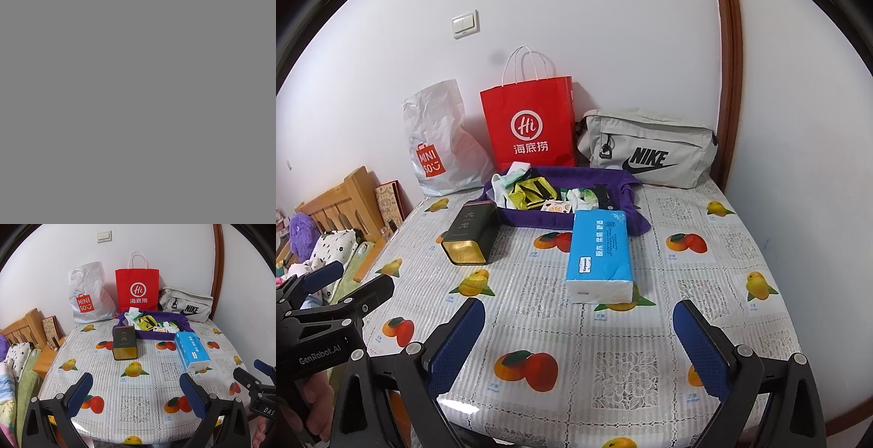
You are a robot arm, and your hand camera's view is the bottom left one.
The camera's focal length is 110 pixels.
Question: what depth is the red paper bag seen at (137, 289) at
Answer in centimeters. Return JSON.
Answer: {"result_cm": 51.4}

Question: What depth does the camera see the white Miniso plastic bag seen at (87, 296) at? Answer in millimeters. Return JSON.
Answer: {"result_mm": 430}

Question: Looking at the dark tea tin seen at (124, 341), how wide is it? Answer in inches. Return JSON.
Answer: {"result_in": 3.0}

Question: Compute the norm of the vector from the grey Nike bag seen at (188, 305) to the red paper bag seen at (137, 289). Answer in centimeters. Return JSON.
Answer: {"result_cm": 29.7}

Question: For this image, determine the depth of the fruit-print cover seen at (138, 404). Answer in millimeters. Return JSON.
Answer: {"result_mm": 249}

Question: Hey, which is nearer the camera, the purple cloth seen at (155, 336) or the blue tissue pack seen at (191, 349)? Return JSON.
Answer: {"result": "blue tissue pack"}

